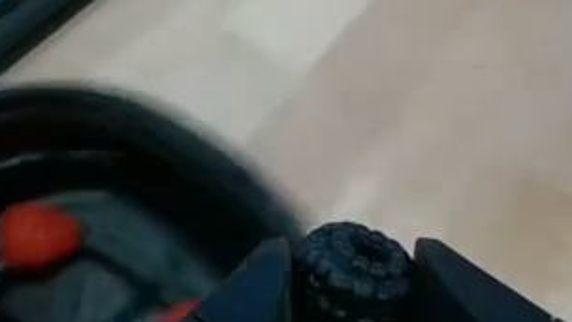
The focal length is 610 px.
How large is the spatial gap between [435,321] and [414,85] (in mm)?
234

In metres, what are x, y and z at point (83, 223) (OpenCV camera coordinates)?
(-0.074, 0.023, 0.225)

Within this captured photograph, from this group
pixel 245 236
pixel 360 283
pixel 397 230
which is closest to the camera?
pixel 360 283

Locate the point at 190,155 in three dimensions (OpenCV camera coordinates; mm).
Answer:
(-33, -2, 214)

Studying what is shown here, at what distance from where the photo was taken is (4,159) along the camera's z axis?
8.42 inches

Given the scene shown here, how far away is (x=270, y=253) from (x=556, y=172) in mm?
244

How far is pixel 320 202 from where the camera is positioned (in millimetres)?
266

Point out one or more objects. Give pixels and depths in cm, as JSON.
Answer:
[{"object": "dark berry", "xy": [349, 298], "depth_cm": 9.4}]

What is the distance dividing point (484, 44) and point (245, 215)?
0.193 metres

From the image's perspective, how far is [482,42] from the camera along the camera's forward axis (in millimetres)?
332

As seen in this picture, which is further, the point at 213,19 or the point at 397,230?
the point at 213,19

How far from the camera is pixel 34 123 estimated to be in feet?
0.690

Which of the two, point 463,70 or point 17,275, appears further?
point 463,70

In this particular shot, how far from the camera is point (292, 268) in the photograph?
0.095 meters

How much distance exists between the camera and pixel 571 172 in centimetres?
30.2

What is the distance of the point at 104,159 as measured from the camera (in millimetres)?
221

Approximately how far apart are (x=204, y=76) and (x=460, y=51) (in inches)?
5.47

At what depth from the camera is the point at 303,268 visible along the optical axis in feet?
0.322
